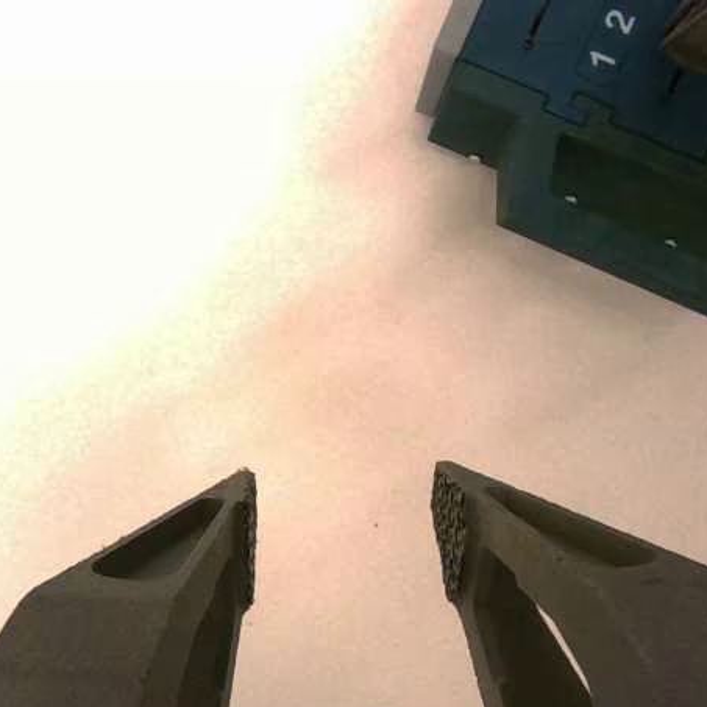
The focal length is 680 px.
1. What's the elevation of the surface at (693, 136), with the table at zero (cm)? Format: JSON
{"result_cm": 9}
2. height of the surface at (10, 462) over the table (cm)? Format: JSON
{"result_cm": 0}
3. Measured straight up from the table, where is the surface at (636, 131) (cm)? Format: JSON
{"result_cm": 9}
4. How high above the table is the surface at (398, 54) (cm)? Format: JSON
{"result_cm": 0}
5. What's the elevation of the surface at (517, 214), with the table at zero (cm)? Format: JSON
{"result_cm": 9}
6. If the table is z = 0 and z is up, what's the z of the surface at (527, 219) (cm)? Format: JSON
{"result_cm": 9}
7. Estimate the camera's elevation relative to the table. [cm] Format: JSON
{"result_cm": 35}
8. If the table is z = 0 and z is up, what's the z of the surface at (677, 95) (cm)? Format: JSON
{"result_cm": 9}
